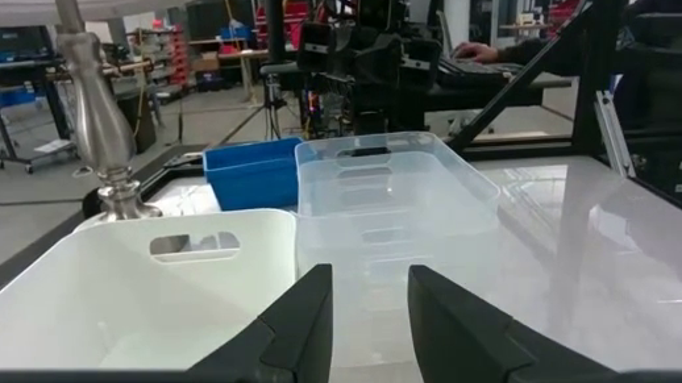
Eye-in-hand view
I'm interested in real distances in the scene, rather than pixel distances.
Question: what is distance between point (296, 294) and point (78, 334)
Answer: 232 millimetres

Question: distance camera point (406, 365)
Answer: 283 millimetres

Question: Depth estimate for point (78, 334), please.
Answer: 250 millimetres

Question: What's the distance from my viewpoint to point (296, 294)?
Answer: 85 millimetres

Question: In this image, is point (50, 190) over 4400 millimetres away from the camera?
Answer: No

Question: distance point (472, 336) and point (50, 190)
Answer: 3466 millimetres

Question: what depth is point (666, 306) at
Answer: 313 millimetres

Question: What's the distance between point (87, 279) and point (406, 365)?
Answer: 211 millimetres

